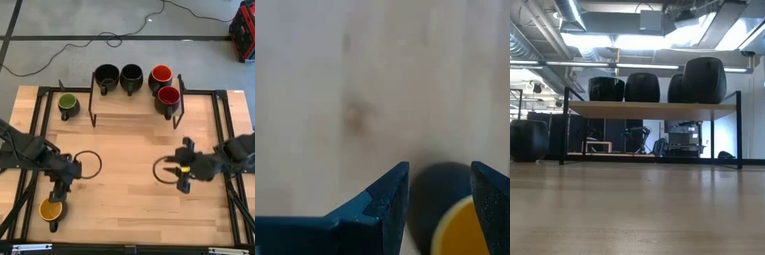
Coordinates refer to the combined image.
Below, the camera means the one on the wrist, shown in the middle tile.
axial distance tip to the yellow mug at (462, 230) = 5.9 centimeters
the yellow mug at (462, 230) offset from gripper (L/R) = 2.8 centimeters to the right
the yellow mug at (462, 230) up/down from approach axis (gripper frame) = 9.3 centimeters down
